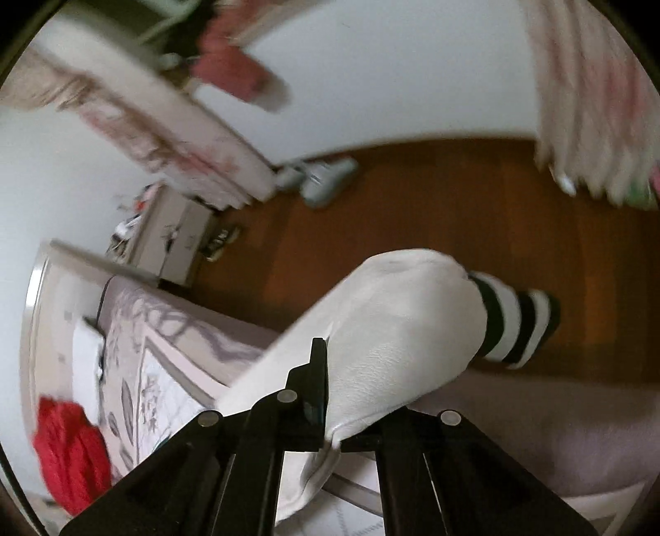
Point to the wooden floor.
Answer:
(413, 206)

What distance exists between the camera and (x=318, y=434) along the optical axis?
0.212 ft

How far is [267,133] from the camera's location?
2.680ft

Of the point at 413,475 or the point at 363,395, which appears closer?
the point at 413,475

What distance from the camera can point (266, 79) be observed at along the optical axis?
0.57 metres

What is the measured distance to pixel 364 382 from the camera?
0.07 meters

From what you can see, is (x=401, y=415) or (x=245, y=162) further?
(x=245, y=162)

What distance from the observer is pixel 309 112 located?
69.0 centimetres

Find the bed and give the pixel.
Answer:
(173, 363)

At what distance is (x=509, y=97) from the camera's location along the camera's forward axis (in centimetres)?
41.3

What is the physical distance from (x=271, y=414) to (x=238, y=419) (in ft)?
0.04

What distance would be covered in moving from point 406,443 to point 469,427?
0.02 meters

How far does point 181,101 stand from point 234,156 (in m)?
0.31

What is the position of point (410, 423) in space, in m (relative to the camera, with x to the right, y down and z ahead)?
(0.025, 0.045, 0.067)

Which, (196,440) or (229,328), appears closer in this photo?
(196,440)

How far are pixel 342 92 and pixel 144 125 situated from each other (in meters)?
0.69

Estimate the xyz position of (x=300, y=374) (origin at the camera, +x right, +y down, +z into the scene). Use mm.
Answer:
(-11, 36, 89)

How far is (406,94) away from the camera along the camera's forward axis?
1.784 feet

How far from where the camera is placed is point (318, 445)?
64mm
